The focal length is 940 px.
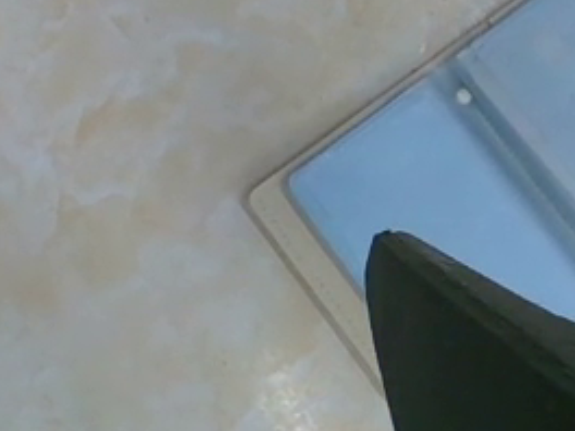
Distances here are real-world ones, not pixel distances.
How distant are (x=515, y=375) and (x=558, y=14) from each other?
25.2cm

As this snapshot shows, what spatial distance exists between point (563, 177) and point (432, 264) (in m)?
0.213

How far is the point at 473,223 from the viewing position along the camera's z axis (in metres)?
0.331

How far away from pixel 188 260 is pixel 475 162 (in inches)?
3.98

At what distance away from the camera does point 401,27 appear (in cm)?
33.5

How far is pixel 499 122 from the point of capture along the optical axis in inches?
13.02

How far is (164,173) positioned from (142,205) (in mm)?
14

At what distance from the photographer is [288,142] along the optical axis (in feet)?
1.090

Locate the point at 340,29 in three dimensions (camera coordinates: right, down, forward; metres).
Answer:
(0.017, -0.065, 0.334)

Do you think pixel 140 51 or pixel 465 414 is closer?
pixel 465 414

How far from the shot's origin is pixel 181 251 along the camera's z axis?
0.328m

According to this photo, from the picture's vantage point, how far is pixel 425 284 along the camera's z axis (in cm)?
13.0

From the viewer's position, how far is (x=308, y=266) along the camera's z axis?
0.331 metres

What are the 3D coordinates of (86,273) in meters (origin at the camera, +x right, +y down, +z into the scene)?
(-0.071, 0.020, 0.325)

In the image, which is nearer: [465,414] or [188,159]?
[465,414]

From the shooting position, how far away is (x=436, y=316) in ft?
0.415

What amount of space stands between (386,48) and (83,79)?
0.106 meters

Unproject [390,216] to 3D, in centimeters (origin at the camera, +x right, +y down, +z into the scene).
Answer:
(3.2, 0.0, 32.7)

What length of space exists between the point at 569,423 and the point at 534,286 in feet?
0.805

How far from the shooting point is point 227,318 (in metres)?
0.330
